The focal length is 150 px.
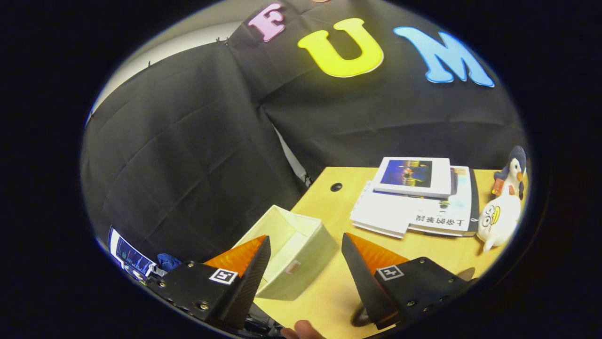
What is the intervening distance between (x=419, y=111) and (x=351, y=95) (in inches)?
11.26

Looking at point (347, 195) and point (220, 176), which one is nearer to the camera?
point (347, 195)

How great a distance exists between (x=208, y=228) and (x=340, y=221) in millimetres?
768

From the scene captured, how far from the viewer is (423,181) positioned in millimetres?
340

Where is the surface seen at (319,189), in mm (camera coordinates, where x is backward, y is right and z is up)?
(-735, 63, -76)

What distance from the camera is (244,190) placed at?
91.5cm

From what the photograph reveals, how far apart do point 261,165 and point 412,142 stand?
87.5 centimetres

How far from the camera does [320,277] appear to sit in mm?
346

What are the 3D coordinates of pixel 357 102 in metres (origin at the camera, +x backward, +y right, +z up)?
(-0.541, 0.210, 0.343)

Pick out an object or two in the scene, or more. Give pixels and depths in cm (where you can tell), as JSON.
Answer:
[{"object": "screen", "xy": [129, 258]}, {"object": "cream fabric storage box", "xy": [295, 249]}, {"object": "penguin", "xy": [511, 176]}, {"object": "wooden table", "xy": [338, 287], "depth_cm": 29.5}]

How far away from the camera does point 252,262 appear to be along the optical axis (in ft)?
0.29

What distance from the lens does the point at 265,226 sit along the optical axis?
442 millimetres

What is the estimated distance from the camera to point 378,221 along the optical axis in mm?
355

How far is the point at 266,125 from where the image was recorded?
39.18 inches

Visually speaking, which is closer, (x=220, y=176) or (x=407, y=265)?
(x=407, y=265)

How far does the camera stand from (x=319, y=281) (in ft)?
1.10

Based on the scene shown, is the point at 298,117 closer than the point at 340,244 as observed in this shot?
No

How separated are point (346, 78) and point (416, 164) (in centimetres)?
45.2
